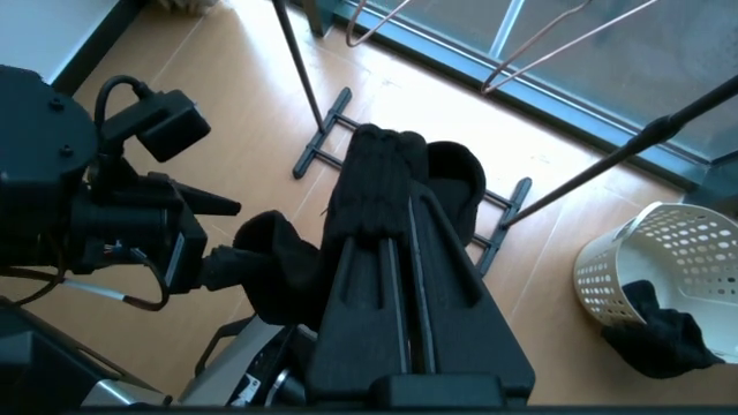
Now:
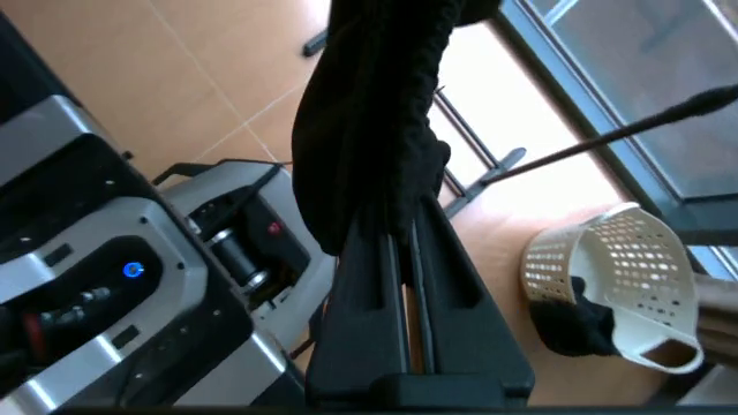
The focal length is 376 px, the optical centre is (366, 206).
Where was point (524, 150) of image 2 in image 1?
[529, 180]
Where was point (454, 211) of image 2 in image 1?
[488, 264]
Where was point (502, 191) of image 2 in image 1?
[526, 226]
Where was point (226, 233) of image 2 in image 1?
[284, 374]
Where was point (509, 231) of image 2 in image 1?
[549, 261]
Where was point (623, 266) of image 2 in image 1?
[682, 255]
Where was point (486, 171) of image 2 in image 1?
[501, 214]
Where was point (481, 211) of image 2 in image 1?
[513, 253]
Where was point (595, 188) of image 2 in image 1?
[617, 185]
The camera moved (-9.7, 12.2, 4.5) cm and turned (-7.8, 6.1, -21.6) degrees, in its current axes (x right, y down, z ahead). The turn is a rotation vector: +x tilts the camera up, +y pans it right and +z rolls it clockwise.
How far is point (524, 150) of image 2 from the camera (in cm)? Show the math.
In image 1: (529, 180)
Lens distortion: small
Corrected for the turn = (529, 180) rotated by (7.8, -6.1, 21.6) degrees = (493, 184)
Parallax in y = 184 − 150 = 34 px
Pixels from centre = 184 − 206 = -22 px
Depth = (focal length × move down − pixels from centre × move ahead) ÷ parallax = (376 × 12.2 − (-22) × 4.5) ÷ 34 = (4587.2 − (-99)) ÷ 34 = 4686.2 ÷ 34 = 137.8 cm
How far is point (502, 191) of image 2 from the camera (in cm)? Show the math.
In image 1: (526, 226)
Lens distortion: small
Corrected for the turn = (526, 226) rotated by (7.8, -6.1, 21.6) degrees = (472, 224)
Parallax in y = 224 − 191 = 33 px
Pixels from centre = 224 − 206 = 18 px
Depth = (focal length × move down − pixels from centre × move ahead) ÷ parallax = (376 × 12.2 − 18 × 4.5) ÷ 33 = (4587.2 − 81) ÷ 33 = 4506.2 ÷ 33 = 136.6 cm
